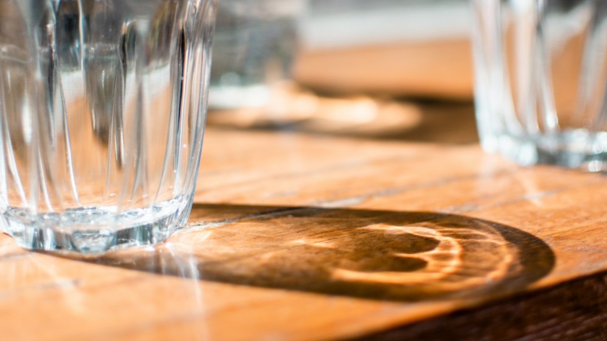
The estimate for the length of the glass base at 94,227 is 5 centimeters.
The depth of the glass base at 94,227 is 35 centimeters.
